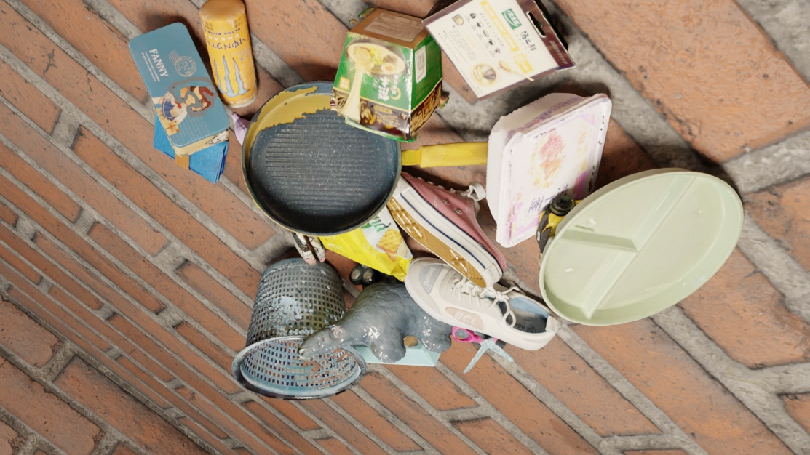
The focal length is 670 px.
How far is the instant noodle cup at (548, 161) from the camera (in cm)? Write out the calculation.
Opposite edges: (532, 101), (531, 237)
True span ≈ 15.1 cm
Span in the image = √((532 - 531)² + (237 - 101)²) = 136 px
Depth = focal length · true span / span in the image = 670 · 15.1 / 136 = 74.4 cm
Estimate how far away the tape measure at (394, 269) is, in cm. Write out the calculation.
Opposite edges: (410, 253), (400, 280)
True span ≈ 4.7 cm
Span in the image = √((410 - 400)² + (280 - 253)²) = 29 px
Depth = focal length · true span / span in the image = 670 · 4.7 / 29 = 108.6 cm
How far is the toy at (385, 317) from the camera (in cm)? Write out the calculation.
Opposite edges: (307, 337), (451, 344)
True span ≈ 23.1 cm
Span in the image = √((451 - 307)² + (344 - 337)²) = 144 px
Depth = focal length · true span / span in the image = 670 · 23.1 / 144 = 107.5 cm
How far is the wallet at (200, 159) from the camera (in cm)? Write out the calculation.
Opposite edges: (153, 138), (225, 165)
True span ≈ 13.0 cm
Span in the image = √((225 - 153)² + (165 - 138)²) = 77 px
Depth = focal length · true span / span in the image = 670 · 13.0 / 77 = 113.1 cm
